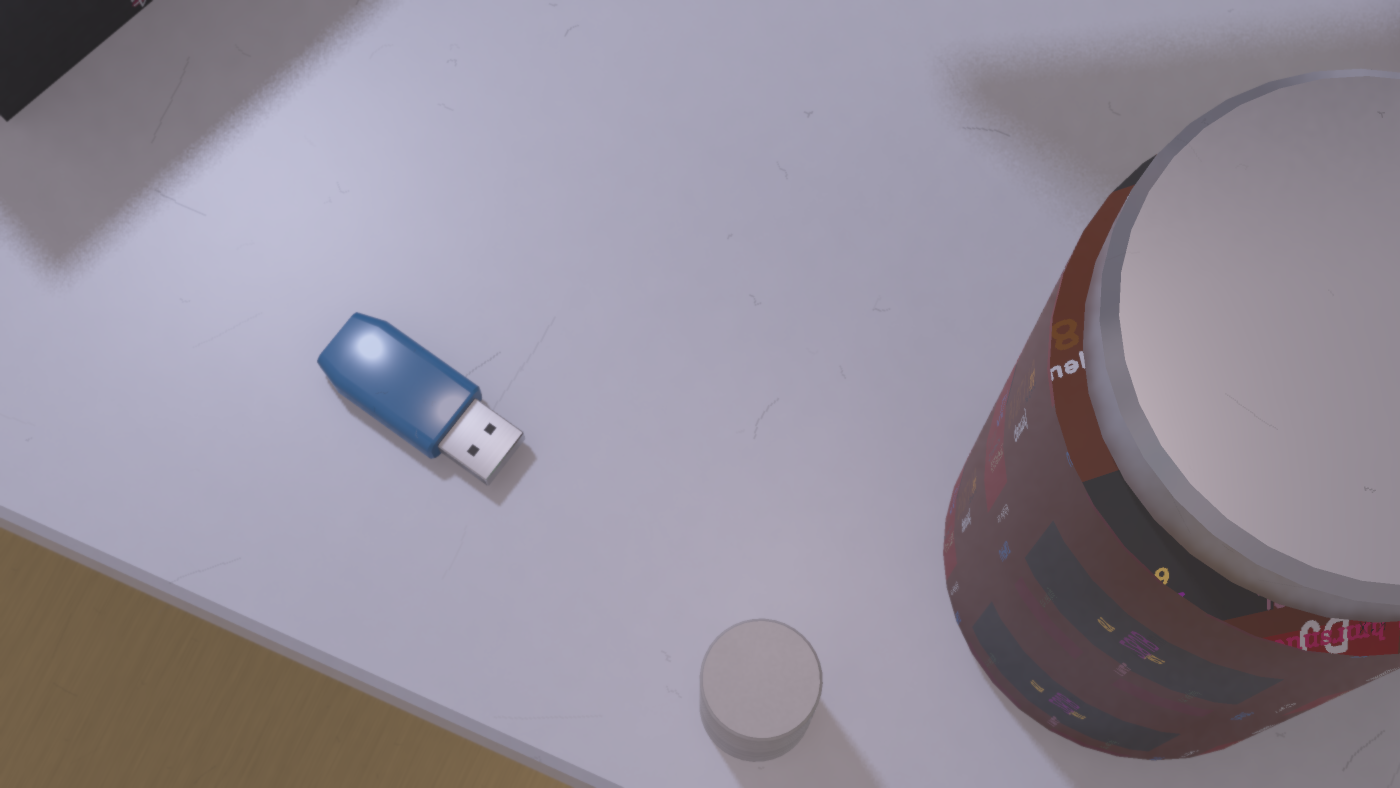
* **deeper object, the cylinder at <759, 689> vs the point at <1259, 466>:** the cylinder at <759, 689>
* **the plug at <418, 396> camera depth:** 379 mm
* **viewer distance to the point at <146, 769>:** 1213 mm
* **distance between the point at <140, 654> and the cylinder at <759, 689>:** 971 mm
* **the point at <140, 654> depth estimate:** 1234 mm
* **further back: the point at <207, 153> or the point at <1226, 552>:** the point at <207, 153>
